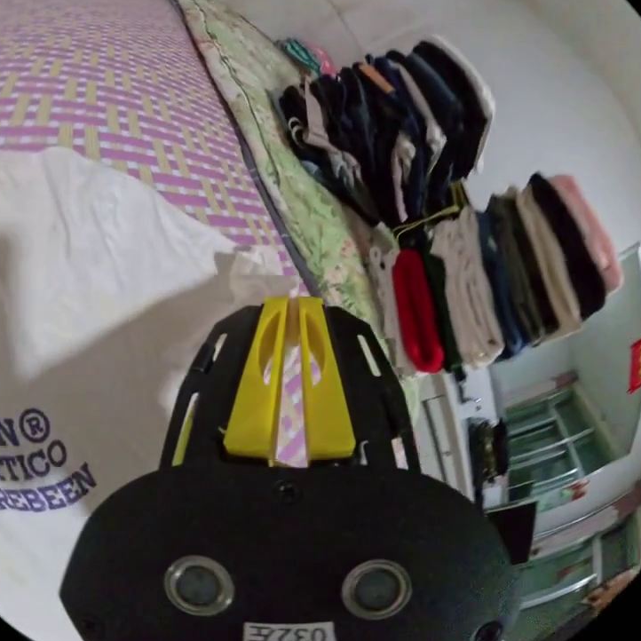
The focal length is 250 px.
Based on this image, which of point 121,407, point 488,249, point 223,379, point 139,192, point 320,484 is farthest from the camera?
point 488,249

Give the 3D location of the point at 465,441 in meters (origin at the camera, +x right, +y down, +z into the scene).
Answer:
(0.911, 0.766, 1.325)

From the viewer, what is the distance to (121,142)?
160 mm

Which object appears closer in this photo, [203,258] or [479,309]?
[203,258]

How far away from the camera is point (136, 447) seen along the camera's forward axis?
0.406 feet

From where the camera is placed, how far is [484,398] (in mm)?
1514

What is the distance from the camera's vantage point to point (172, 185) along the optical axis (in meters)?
0.21

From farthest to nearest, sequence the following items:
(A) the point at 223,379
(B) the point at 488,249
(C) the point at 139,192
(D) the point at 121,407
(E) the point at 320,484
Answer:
1. (B) the point at 488,249
2. (C) the point at 139,192
3. (D) the point at 121,407
4. (A) the point at 223,379
5. (E) the point at 320,484

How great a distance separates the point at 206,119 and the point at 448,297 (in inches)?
20.08

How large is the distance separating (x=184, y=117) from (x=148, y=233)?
22.5 cm

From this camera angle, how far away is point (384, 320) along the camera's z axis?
44.4 centimetres

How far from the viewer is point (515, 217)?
0.34 meters

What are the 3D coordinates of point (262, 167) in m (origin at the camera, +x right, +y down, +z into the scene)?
(-0.092, -0.247, 0.349)

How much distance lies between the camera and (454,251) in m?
0.41

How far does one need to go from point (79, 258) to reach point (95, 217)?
0.133 feet

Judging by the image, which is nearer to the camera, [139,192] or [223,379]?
[223,379]

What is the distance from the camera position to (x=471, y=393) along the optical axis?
153.4 centimetres

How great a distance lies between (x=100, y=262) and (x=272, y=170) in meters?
0.32

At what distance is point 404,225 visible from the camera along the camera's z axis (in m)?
0.74

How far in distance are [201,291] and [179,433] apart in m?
0.17

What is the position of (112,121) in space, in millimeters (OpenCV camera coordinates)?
(-220, -209, 149)

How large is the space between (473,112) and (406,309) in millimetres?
441

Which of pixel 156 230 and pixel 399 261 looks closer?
pixel 156 230
